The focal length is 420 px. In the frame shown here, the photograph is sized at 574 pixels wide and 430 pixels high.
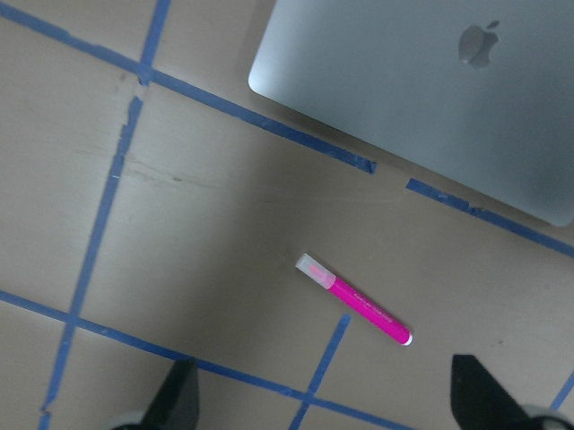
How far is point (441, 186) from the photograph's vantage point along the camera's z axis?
36.8 centimetres

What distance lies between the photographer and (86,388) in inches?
16.31

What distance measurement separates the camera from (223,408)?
0.42 meters

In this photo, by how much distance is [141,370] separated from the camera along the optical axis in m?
0.41

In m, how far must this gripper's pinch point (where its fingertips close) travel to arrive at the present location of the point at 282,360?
0.27

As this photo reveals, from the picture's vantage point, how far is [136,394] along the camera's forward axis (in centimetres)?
41.8

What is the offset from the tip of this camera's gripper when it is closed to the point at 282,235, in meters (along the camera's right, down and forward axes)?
(-0.018, -0.041, 0.217)

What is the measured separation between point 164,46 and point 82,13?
0.220ft

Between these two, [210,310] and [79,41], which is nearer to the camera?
[79,41]

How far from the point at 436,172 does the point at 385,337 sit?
0.549 feet

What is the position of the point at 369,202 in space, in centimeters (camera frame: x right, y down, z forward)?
(7.2, -1.2, 37.1)

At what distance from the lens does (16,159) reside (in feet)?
1.16

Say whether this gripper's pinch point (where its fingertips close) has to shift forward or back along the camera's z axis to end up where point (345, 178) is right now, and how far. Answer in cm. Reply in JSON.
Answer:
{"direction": "forward", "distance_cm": 20.4}

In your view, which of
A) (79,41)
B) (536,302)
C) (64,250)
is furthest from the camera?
(536,302)

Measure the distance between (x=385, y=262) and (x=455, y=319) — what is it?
9.3 centimetres

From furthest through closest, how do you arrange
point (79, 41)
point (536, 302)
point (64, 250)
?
point (536, 302) → point (64, 250) → point (79, 41)

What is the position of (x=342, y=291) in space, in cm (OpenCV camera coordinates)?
(4.9, 6.9, 38.3)

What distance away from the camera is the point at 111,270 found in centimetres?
38.2

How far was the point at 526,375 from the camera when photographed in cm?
42.3

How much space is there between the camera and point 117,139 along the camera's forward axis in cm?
35.1

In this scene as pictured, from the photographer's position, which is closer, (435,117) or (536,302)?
(435,117)

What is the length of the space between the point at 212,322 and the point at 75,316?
0.13 meters

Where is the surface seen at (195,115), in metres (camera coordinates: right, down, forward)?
(-0.079, -0.085, 0.347)

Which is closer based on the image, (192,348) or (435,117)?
(435,117)

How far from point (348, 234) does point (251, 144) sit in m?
0.12

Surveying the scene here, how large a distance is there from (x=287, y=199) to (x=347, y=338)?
0.15 meters

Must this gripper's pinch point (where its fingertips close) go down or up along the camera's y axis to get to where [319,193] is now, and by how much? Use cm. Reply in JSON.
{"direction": "up", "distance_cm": 7.8}
